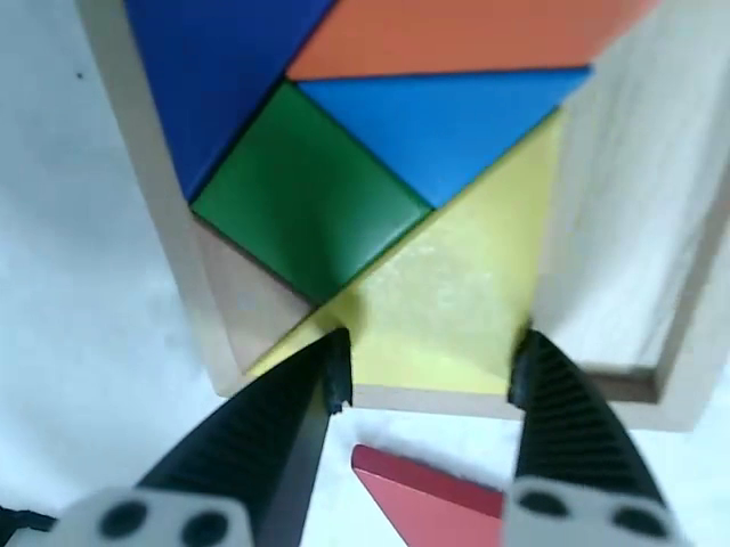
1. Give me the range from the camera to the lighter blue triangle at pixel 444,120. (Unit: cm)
10.9 cm
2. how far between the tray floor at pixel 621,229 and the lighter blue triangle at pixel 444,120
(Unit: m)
0.052 m
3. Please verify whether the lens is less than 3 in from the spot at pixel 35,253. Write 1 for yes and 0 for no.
0
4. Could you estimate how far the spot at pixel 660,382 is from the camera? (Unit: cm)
14.6 cm
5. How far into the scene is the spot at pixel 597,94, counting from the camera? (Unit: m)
0.105 m
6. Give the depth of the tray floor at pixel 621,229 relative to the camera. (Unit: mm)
124 mm
